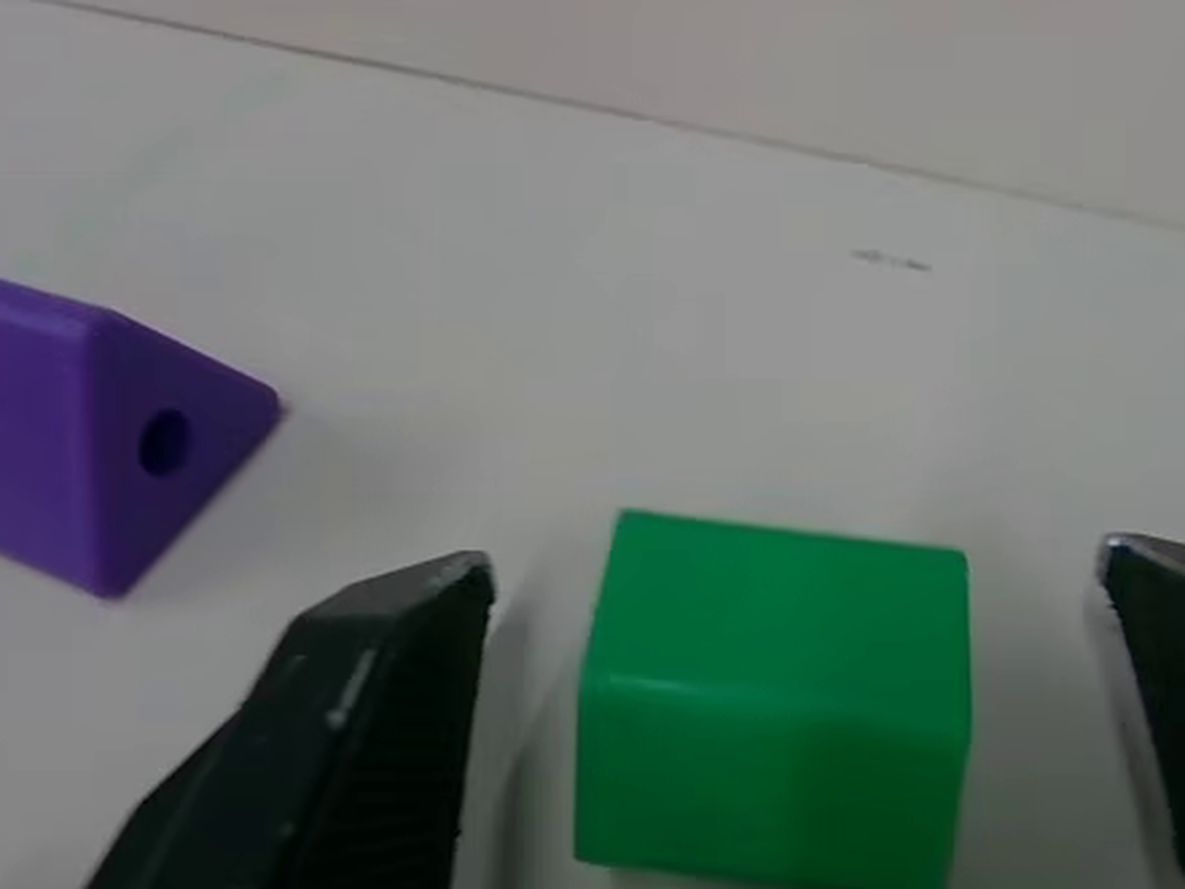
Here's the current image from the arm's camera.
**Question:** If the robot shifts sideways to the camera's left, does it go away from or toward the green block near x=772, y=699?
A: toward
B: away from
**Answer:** B

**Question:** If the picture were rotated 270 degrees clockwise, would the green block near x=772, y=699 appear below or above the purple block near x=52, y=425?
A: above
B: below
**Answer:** A

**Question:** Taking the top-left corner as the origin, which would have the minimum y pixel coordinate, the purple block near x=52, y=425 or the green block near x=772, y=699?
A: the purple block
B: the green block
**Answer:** A

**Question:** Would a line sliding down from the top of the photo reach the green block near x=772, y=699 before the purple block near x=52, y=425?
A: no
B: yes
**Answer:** A

